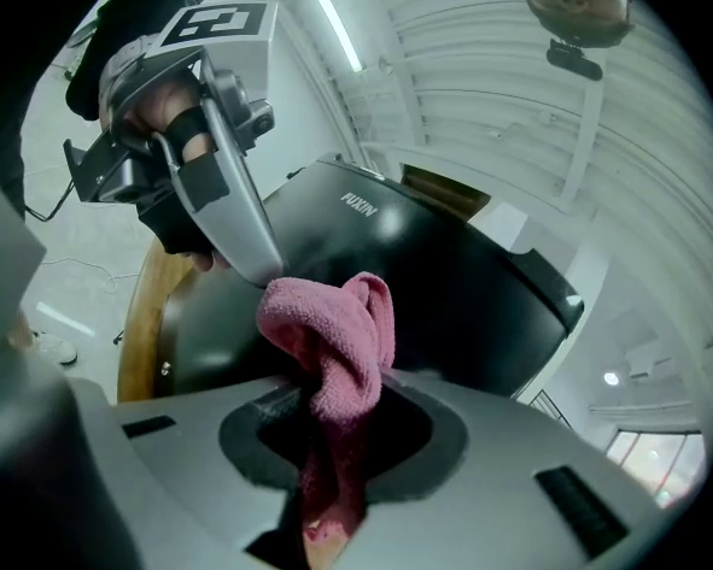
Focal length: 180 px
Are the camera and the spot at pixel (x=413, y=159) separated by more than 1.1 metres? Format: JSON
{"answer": true}
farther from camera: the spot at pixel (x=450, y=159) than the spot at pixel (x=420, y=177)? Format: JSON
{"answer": false}
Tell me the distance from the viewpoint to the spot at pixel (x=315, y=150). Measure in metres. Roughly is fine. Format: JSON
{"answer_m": 2.6}
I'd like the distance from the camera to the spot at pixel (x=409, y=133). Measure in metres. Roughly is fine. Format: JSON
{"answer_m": 1.7}
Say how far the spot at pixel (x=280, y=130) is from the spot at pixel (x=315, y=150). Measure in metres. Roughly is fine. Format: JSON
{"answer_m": 0.7}
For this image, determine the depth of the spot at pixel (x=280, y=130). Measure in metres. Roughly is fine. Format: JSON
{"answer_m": 2.1}
